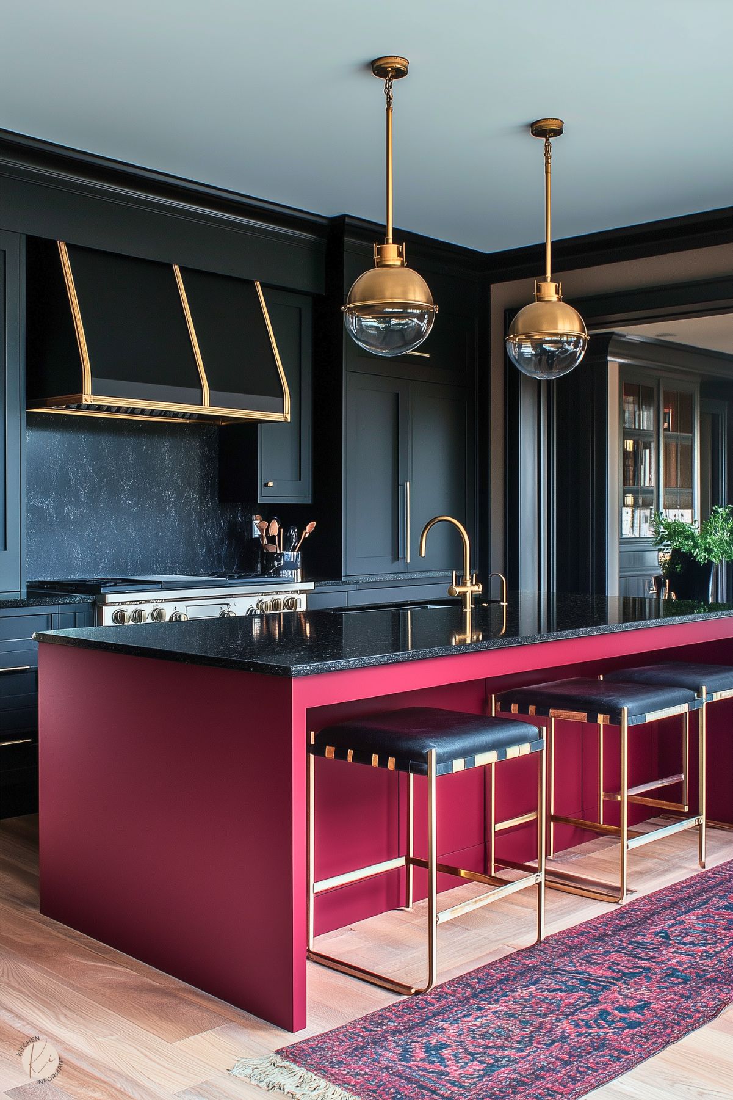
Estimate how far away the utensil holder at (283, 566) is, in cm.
537.5
